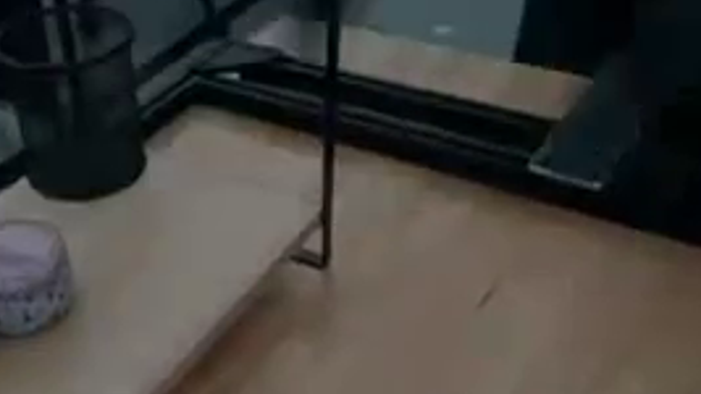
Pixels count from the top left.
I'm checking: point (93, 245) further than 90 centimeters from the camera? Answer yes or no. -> no
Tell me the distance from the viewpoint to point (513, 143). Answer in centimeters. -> The camera is 65.5 centimeters from point (513, 143).
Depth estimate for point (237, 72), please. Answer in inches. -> Roughly 29.0 inches from the viewpoint.
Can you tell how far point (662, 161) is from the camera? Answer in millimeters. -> Somewhere near 612 millimeters.
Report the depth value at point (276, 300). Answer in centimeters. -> Somewhere near 52.7 centimeters.
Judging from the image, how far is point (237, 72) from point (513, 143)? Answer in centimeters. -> My estimate is 23.7 centimeters.
